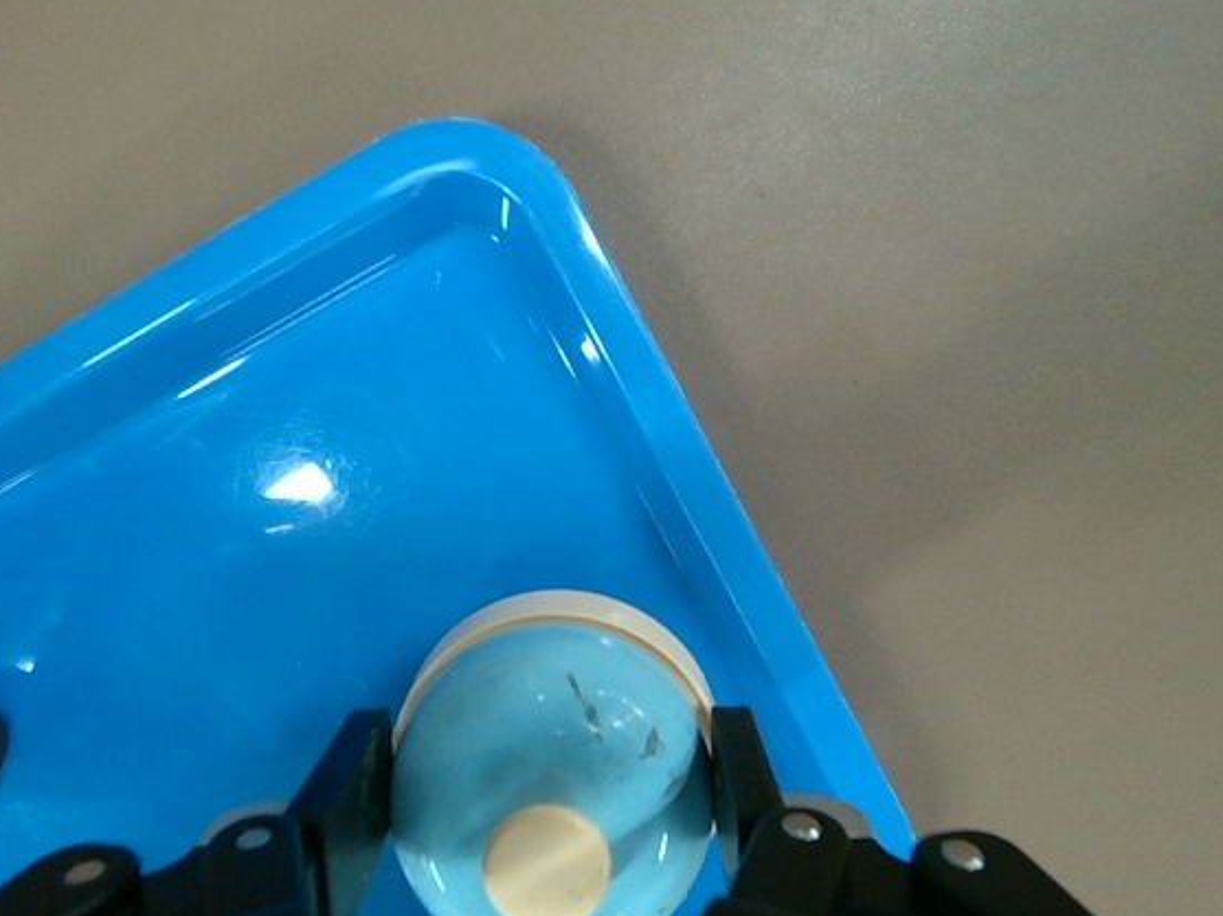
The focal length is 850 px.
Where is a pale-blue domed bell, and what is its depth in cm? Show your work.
Location: (547, 767)
Endpoints: (394, 775), (708, 775)
Size in pixels = 708 - 394 = 314 px
True size ≈ 5.1 cm
Distance = focal length · true size / size in pixels = 850 · 5.1 / 314 = 13.8 cm
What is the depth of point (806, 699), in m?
0.23
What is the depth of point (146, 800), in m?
0.27
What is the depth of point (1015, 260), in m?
0.24
